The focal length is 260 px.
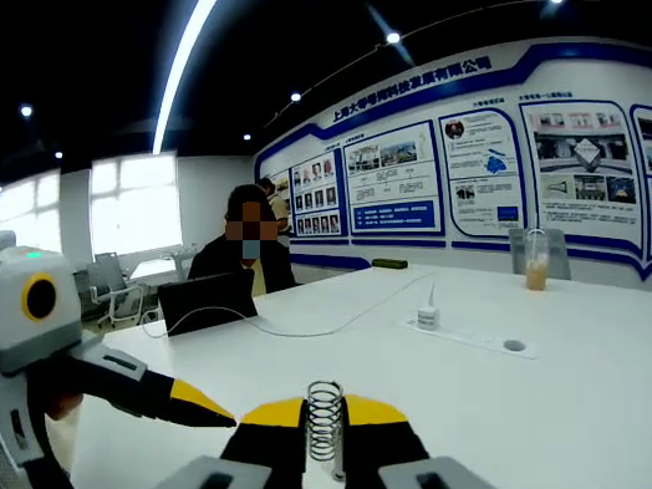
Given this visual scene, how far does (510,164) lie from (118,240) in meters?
5.198

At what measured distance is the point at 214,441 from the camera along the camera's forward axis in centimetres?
19.4

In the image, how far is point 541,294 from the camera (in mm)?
530

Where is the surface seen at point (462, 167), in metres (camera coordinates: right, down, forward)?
(1.145, -0.683, 1.945)

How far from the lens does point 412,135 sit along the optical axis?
7.452 feet

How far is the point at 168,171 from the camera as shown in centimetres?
392.6

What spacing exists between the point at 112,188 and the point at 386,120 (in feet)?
14.047

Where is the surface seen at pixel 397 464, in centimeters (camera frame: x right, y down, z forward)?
(1.9, 5.6, 4.8)

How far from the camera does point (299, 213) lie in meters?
3.902

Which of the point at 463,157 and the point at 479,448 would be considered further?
the point at 463,157

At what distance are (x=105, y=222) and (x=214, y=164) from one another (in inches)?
90.16

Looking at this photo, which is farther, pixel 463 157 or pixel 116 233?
pixel 116 233

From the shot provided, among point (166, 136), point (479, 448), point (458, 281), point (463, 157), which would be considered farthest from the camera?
point (166, 136)

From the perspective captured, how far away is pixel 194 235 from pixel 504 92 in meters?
4.809

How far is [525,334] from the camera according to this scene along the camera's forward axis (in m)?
0.347

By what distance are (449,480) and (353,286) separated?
791 millimetres

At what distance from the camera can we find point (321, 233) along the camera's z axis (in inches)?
140.21

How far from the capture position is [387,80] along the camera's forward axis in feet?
7.695

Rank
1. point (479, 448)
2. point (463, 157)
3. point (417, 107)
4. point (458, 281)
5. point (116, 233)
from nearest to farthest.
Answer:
1. point (479, 448)
2. point (458, 281)
3. point (463, 157)
4. point (417, 107)
5. point (116, 233)

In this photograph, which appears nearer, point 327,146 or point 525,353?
point 525,353

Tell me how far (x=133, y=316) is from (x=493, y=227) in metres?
2.987

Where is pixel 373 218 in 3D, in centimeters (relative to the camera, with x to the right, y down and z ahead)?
(52.0, -29.0, 281.9)

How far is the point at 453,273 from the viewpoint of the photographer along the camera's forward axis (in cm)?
89.1
